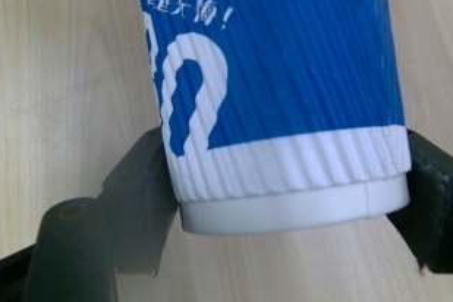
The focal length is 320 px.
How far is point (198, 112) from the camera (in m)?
0.06
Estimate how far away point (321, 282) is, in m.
0.17
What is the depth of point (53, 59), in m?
0.20
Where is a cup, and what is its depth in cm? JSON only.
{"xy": [267, 21], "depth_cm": 5.8}
